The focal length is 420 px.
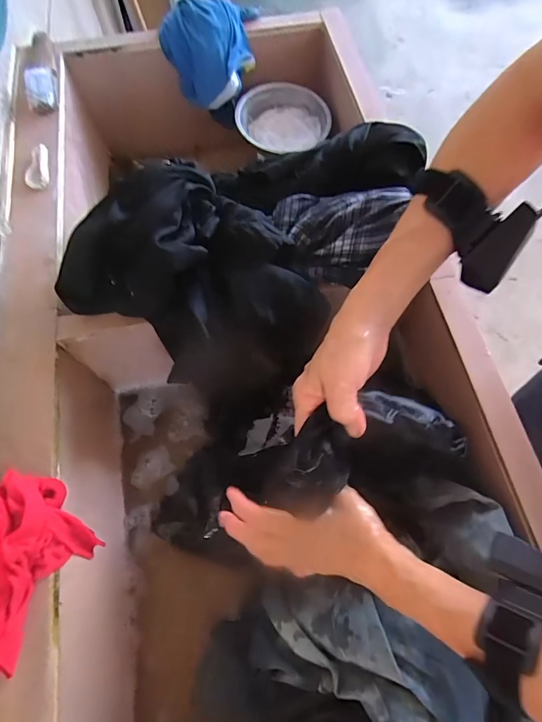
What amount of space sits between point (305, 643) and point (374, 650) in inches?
2.72

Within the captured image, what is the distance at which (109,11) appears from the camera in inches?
49.74

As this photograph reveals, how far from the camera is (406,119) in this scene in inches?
89.52

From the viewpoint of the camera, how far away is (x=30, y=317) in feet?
1.703

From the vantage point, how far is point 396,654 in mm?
360

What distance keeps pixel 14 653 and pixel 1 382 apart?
0.859ft

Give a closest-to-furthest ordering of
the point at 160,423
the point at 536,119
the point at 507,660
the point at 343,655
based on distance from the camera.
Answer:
the point at 507,660 < the point at 536,119 < the point at 343,655 < the point at 160,423

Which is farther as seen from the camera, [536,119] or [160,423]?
[160,423]

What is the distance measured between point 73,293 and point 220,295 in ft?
0.515

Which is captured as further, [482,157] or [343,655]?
[343,655]

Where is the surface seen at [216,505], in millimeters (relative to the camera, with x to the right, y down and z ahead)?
(-67, 191, 548)

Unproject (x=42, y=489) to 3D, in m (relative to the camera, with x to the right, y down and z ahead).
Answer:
(-0.210, 0.121, 0.404)

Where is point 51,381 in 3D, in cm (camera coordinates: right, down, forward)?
(-23.7, 2.4, 47.9)

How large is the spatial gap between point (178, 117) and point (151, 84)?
72 millimetres

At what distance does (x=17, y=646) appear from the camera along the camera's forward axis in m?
0.367

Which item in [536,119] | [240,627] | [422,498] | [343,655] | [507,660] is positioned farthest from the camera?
[240,627]

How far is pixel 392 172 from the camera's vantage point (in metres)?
0.511

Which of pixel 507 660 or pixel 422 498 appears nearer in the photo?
pixel 507 660

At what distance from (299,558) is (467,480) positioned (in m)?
0.217

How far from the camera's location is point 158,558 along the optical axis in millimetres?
545

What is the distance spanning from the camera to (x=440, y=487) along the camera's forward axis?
0.434 m

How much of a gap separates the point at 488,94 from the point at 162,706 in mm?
681

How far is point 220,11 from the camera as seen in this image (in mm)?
711
